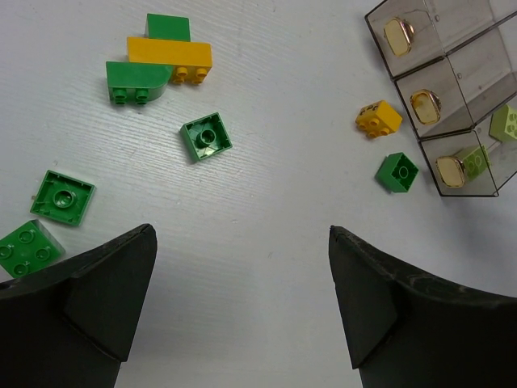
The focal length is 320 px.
Compute the lateral displacement of the yellow brick at pixel (189,56) from the center of the fingertips. In cm, please. Positive means right.
Answer:
-4.5
Do you need to move left to be aligned with the dark green lego at pixel (63,197)? Yes or no?
Answer:
Yes
How much approach distance remains between the fingertips and the dark green lego at pixel (63,197)? In cm, please.
Answer:
6.2
How far away does the yellow brick at pixel (189,56) sit from the point where this was shot? In cm, please.
Answer:
24.8
